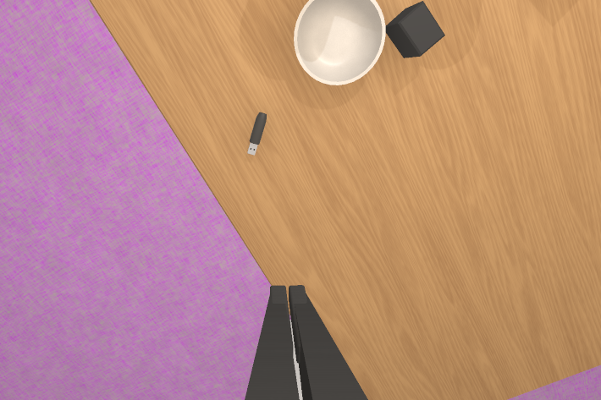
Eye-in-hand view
Q: Which way, and how far, should the hand shift sideways to be centered on the block? In centimetres, please. Answer in a sentence.
A: In the left-right direction, the block is displaced from the claw by 12.1 cm to the right.
Q: The plug, left or right of the fingertips, and how much? In centimetres, please. Answer in a sentence.
A: The off-center distance of the plug from the gripper centerline is 1.2 cm to the left.
Q: How far is the bowl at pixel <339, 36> from the end of the gripper fingers? In centimetres, please. Answer in a sentence.
A: The straight-line distance between the gripper tips and the bowl is 27.8 cm.
Q: What planar nudge makes the fingers point straight at pixel <476, 104>? In centimetres, please. Answer in a sentence.
A: Pointing the fingers straight at pixel <476, 104> calls for a shift of 21.2 cm to the right and 4.3 cm up.
